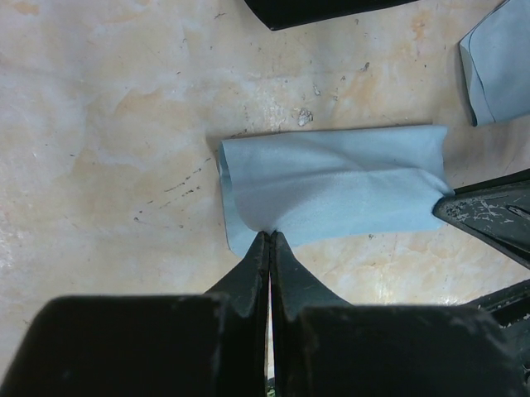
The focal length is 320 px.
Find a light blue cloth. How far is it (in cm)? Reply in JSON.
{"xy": [495, 49], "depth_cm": 19.7}
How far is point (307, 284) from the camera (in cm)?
8.7
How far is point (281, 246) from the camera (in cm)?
12.5
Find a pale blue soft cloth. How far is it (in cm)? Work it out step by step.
Position in the image: (311, 186)
Edges: (330, 131), (343, 236)
Span in the image = √((343 − 330)² + (236 − 131)²) = 106 px
Physical span ≈ 5.6 cm
Depth = focal length × physical span / span in the image = 320 × 5.6 / 106 = 16.9 cm
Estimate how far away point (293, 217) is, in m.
0.151
